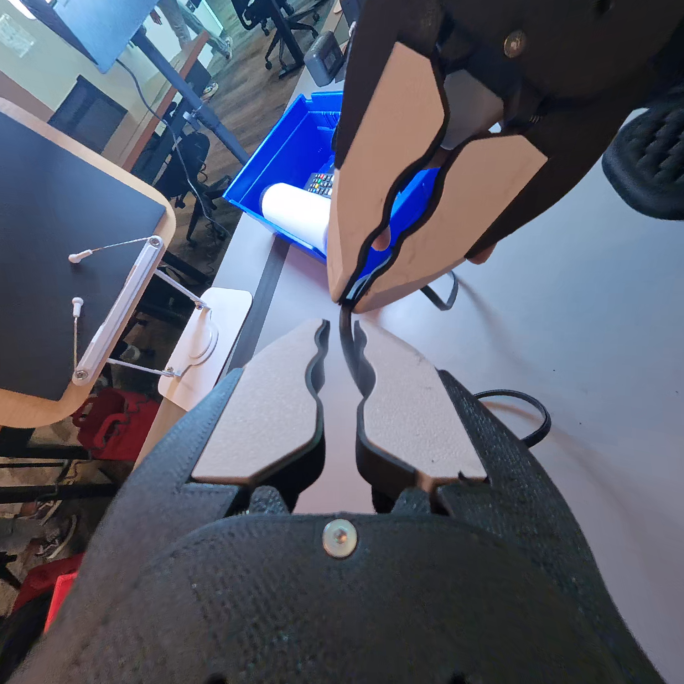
what depth is the blue bin at (281, 155) at
Answer in a sentence.
Seen from the camera, the blue bin at (281, 155) lies at a depth of 49.5 centimeters.
Am I right that the white roll at (296, 211) is closer to the camera than the remote at (320, 183), or not?
yes
Distance from the blue bin at (281, 155) to the grey table at (573, 314)? Answer in a sentence.
The grey table at (573, 314) and the blue bin at (281, 155) sit about 49.2 centimeters from each other.
I need to know which of the grey table at (573, 314) and the spot at (590, 134) is farther from the camera. Answer in a sentence.
Of the two, the grey table at (573, 314) and the spot at (590, 134), the farther is the grey table at (573, 314).
From the camera's viewpoint, is the spot at (516, 339) closer in than the spot at (233, 671)?
no
Say whether the spot at (412, 467) sits closer to the lens than the spot at (584, 371) does.
yes
depth of the spot at (144, 397)
Answer in a sentence.
Seen from the camera, the spot at (144, 397) lies at a depth of 159.4 centimeters.
how far away is the spot at (371, 171) from the camera in this shot
Answer in a sentence.
The spot at (371, 171) sits 10.9 centimeters from the camera.
